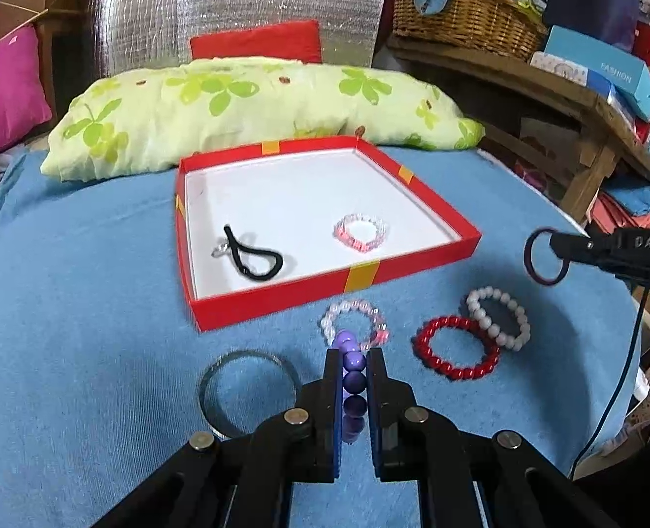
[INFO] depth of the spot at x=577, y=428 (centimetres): 15.5
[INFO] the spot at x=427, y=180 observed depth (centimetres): 41.9
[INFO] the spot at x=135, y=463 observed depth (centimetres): 12.7
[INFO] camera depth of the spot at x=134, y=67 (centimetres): 70.0
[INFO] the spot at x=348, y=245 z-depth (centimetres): 27.5
